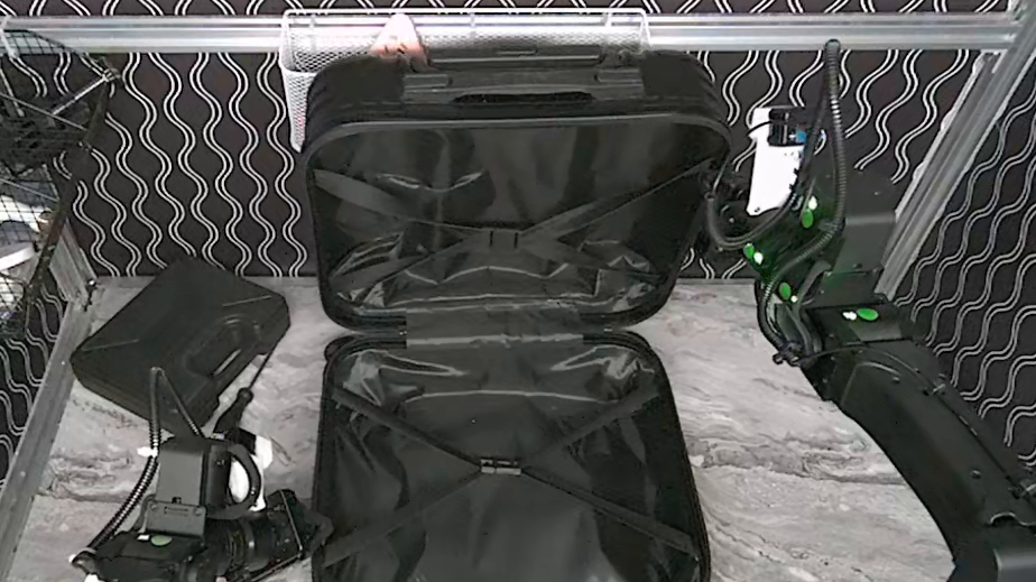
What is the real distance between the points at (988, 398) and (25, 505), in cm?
118.3
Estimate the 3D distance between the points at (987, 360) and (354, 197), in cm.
78.9
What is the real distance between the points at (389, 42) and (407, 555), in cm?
56.0
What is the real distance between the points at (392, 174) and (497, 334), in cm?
23.9
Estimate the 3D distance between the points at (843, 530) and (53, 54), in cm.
106.0
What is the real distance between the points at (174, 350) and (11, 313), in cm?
27.2
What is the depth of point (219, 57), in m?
1.006
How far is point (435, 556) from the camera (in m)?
0.936
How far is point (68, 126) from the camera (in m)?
0.893
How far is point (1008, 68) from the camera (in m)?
0.965
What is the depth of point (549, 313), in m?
1.060
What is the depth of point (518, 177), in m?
0.934
